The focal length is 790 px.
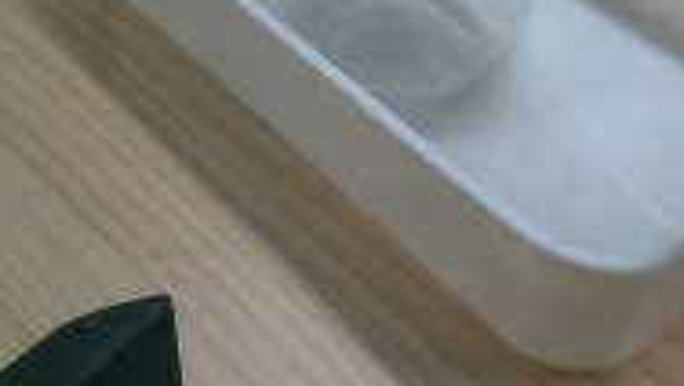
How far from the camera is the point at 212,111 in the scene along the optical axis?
23.5cm

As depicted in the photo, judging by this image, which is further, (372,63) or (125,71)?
(125,71)

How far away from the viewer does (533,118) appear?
223mm

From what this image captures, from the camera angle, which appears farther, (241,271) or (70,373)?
(241,271)

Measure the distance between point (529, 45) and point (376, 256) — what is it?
93 millimetres

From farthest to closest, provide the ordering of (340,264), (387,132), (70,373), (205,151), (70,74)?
(70,74)
(205,151)
(340,264)
(387,132)
(70,373)

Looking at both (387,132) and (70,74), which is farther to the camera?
(70,74)

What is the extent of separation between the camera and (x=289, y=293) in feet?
0.622

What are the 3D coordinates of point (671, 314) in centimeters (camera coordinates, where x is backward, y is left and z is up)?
(-16.4, -7.2, -2.6)

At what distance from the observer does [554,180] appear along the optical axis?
0.207m

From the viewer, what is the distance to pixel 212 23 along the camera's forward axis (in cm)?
20.2

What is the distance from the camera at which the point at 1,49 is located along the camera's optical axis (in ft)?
0.846

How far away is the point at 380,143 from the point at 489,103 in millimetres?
79

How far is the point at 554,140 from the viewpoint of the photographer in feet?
0.712

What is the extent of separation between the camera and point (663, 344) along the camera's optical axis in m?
0.172

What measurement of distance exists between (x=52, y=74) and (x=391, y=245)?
116 mm

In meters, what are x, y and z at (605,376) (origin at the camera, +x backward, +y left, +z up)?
(-0.168, -0.059, -0.041)

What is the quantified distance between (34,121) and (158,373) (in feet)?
0.535

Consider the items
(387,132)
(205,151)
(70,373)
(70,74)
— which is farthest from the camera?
(70,74)

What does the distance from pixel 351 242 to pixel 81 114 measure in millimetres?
88

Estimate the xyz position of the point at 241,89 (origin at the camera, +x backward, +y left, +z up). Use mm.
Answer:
(-216, 25, 26)

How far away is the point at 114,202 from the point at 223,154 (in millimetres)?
30

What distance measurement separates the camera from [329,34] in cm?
20.0
